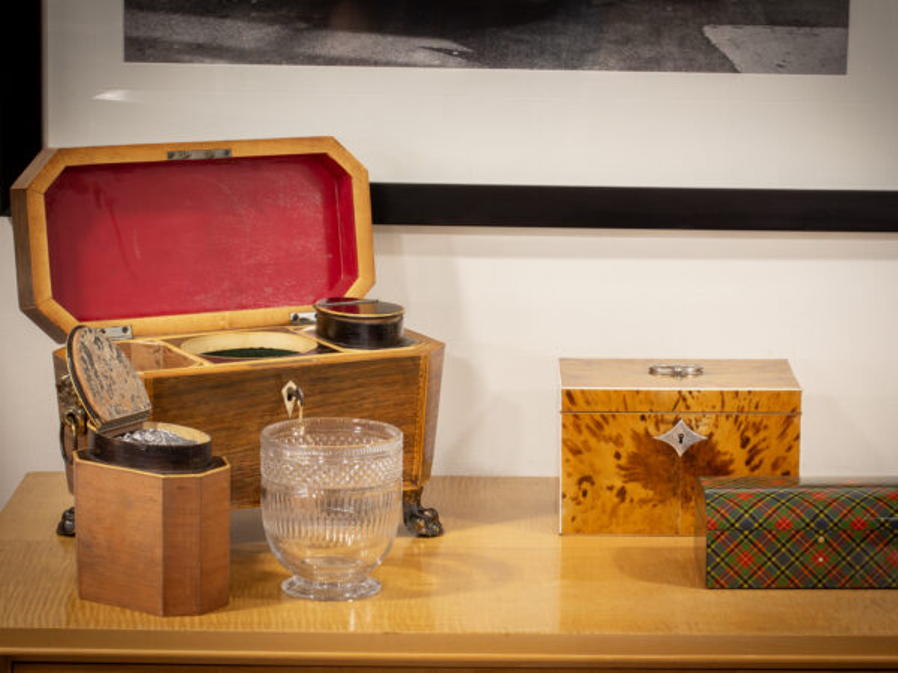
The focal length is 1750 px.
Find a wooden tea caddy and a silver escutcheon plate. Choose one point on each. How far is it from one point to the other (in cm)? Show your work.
Wooden tea caddy: at (222, 290), depth ≈ 149.9 cm
Silver escutcheon plate: at (680, 437), depth ≈ 138.3 cm
Difference in the image plane ≈ 39.5 cm
Depth difference = 149.9 − 138.3 = 11.6 cm
Straight-line distance = √(difference in the image plane² + depth difference²) = √(39.5² + 11.6²) = 41.2 cm
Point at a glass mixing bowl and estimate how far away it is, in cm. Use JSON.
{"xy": [331, 503], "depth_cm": 126.1}
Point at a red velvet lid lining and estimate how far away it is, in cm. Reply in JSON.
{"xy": [201, 235], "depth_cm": 149.3}
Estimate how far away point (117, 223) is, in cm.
145.9
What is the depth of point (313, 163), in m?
1.512
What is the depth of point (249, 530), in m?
1.433
